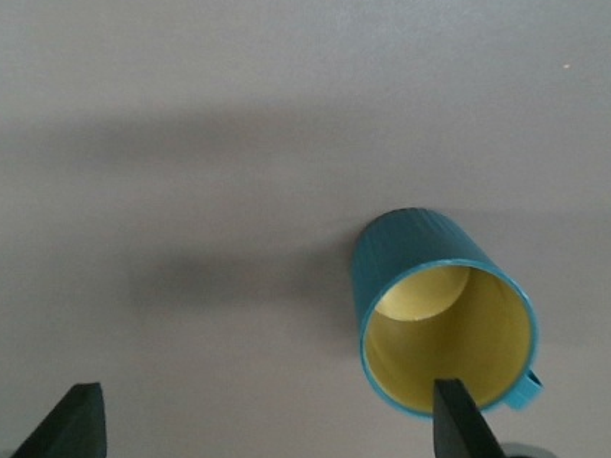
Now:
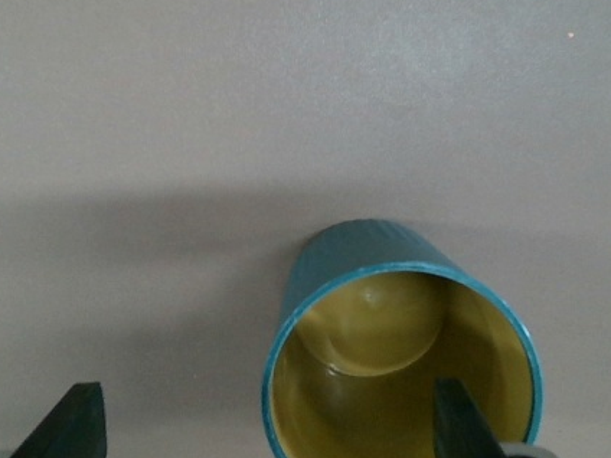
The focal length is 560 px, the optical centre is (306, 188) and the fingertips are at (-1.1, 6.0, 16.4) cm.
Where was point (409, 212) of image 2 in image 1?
[442, 196]
